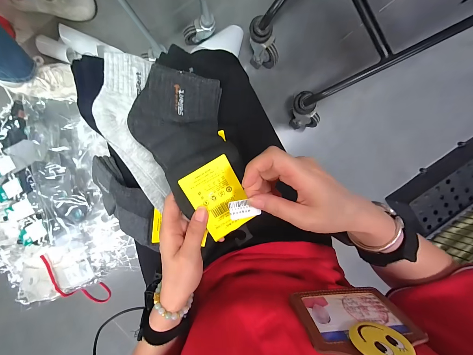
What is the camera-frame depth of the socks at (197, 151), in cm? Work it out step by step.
Opposite edges: (151, 66), (250, 219)
Actual size across the line of sight ≈ 20.7 cm
Apparent size = √((250 − 151)² + (219 − 66)²) = 182 px
Focal length ≈ 220 px
Distance from the camera = focal length × actual size ÷ apparent size = 220 × 20.7 ÷ 182 = 25.0 cm
